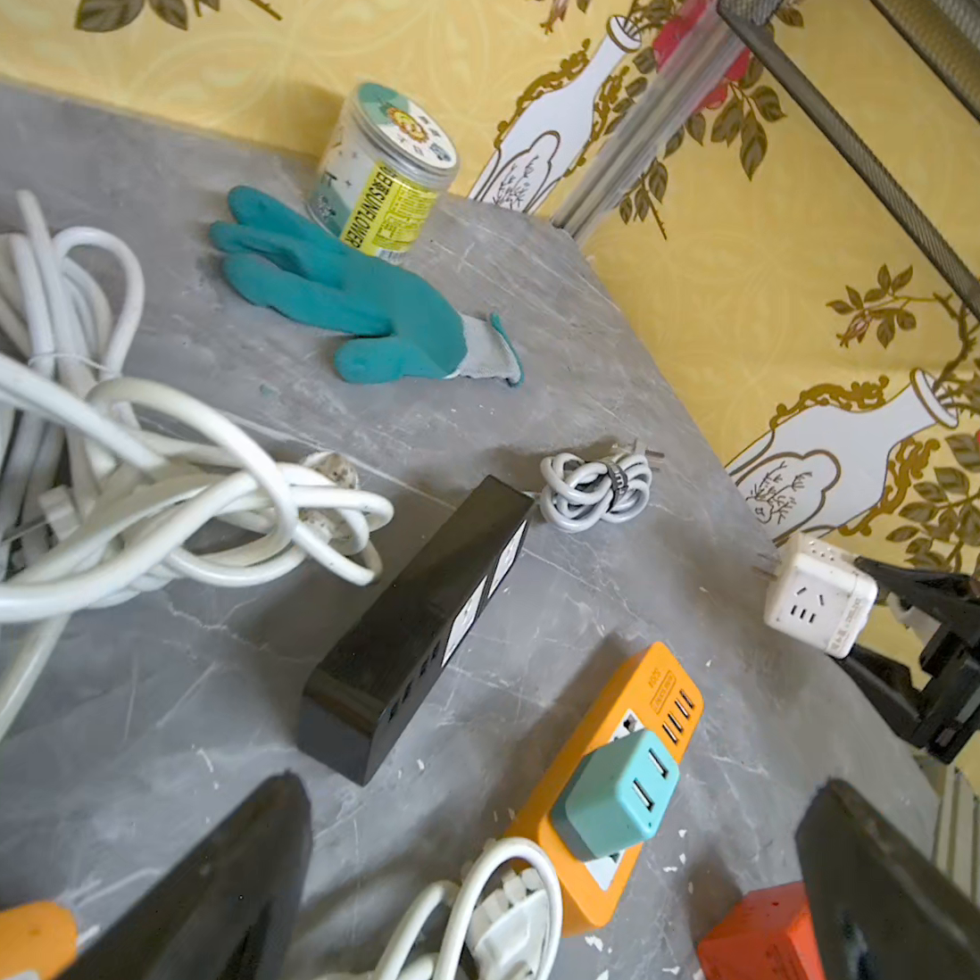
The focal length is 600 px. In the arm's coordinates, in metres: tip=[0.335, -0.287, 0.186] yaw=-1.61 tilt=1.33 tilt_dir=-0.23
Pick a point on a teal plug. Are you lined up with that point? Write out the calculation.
Teal plug: pixel (610, 806)
Going straight down, the gripper lands at: (208, 971)
Offset right in the picture ≈ 0.116 m
Offset up in the picture ≈ 0.053 m
Picture right, in the arm's axes = (cos(yaw), sin(yaw)) = (cos(-1.61), sin(-1.61)) = (-0.039, -0.999)
Picture up, in the arm's axes = (-sin(yaw), cos(yaw)) = (0.999, -0.039)
Move = offset right · picture right + offset up · picture up = 0.116 · (-0.039, -0.999) + 0.053 · (0.999, -0.039) = (0.048, -0.118) m
Goal = tip + move = (0.335, -0.287) + (0.048, -0.118) = (0.383, -0.405) m
Length of the move = √(0.048² + (-0.118)²) = 0.127 m
Lined up (within 0.02 m)? 0.127 ≥ 0.02, so no
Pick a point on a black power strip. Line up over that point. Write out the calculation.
Black power strip: pixel (366, 691)
Going straight down, the gripper lands at: (208, 971)
Offset right in the picture ≈ 0.012 m
Offset up in the picture ≈ 0.073 m
Picture right, in the arm's axes = (cos(yaw), sin(yaw)) = (cos(-1.61), sin(-1.61)) = (-0.039, -0.999)
Picture up, in the arm's axes = (-sin(yaw), cos(yaw)) = (0.999, -0.039)
Move = offset right · picture right + offset up · picture up = 0.012 · (-0.039, -0.999) + 0.073 · (0.999, -0.039) = (0.072, -0.015) m
Goal = tip + move = (0.335, -0.287) + (0.072, -0.015) = (0.407, -0.302) m
Length of the move = √(0.072² + (-0.015)²) = 0.074 m
Lined up to begin with (within 0.02 m)? 0.074 ≥ 0.02, so no
